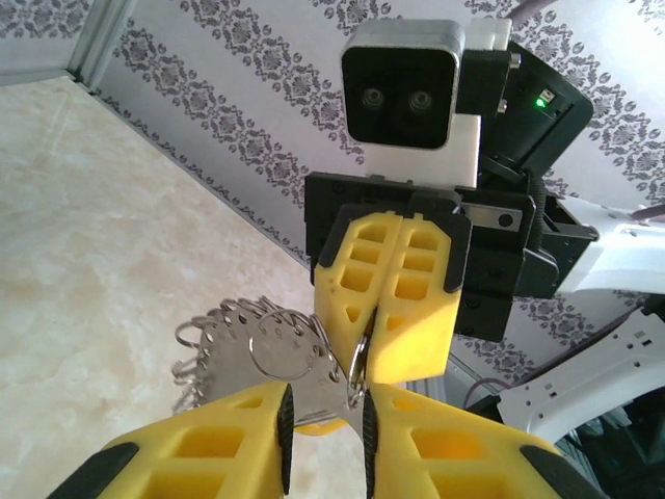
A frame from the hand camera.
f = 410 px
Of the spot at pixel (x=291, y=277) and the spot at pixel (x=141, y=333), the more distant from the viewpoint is the spot at pixel (x=291, y=277).
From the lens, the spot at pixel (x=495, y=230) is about 18.3 cm away.
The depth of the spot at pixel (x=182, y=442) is 6.8 cm.
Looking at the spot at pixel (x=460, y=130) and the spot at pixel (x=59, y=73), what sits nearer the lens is the spot at pixel (x=460, y=130).
